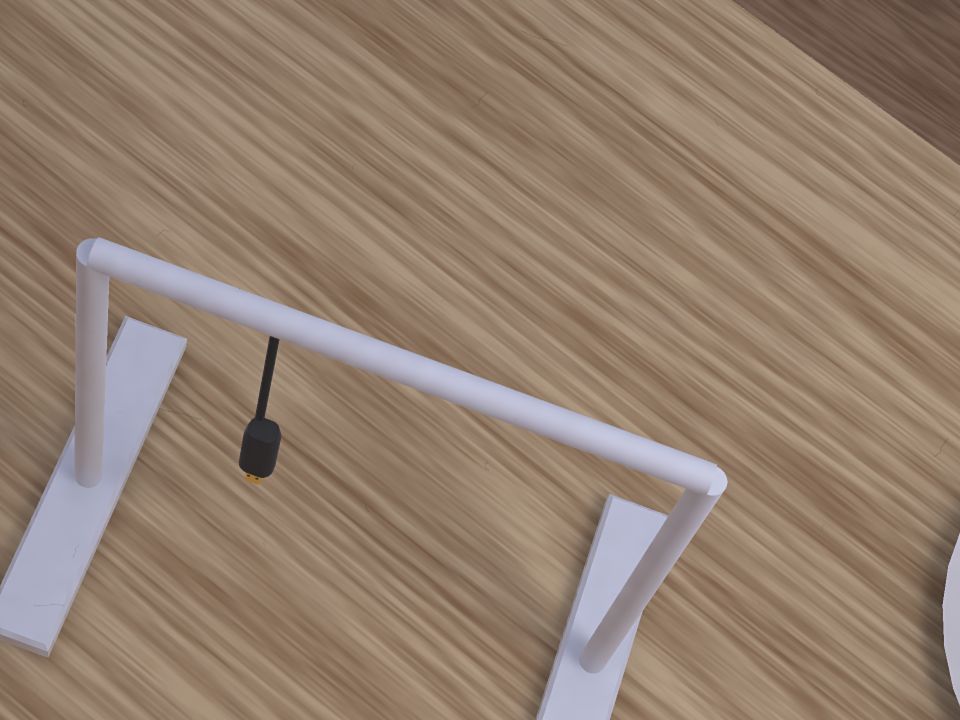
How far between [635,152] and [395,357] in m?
0.352

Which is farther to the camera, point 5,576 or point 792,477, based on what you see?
point 792,477

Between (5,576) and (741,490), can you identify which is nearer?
(5,576)

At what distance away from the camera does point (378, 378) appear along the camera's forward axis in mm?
1011

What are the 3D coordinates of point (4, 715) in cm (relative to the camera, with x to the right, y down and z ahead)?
(-19.9, 14.9, 91.1)

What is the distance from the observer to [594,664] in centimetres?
94.1

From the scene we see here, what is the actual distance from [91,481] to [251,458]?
117mm

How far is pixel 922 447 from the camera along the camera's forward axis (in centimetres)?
104.3

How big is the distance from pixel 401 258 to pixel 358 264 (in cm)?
2.1

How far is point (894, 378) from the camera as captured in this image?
1058 mm

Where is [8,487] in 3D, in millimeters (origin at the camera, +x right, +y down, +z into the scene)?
(-207, 56, 957)

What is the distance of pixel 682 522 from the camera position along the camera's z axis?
801 mm

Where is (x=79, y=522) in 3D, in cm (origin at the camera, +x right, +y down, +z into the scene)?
(-17.3, 7.0, 94.2)

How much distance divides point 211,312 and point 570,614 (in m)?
0.267

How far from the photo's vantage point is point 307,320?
2.536 feet

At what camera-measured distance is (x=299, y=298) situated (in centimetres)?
102.3

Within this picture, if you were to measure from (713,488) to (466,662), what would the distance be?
0.716ft

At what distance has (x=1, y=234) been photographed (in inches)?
39.82

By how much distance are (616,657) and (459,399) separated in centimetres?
22.7

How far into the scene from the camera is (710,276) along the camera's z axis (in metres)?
1.066

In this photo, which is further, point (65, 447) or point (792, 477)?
point (792, 477)
